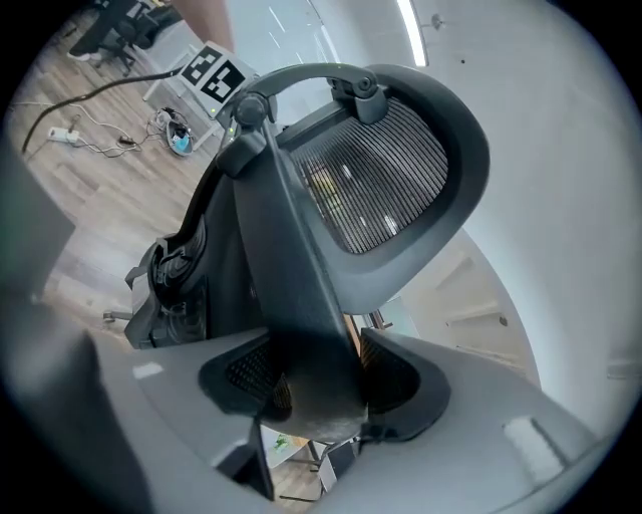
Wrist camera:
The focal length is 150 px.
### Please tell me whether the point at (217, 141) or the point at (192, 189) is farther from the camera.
the point at (217, 141)

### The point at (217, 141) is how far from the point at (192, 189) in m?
1.42 m

